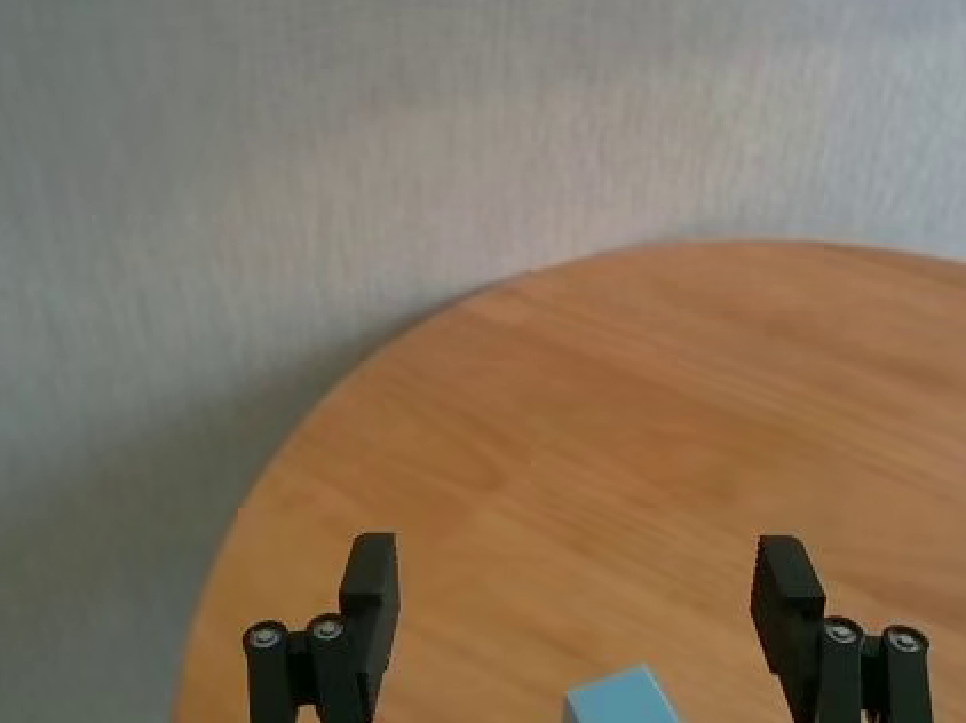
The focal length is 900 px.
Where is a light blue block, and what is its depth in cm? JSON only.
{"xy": [626, 701], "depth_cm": 29.3}
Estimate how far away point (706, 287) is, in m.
0.56
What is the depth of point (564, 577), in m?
0.37
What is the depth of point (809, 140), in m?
0.63
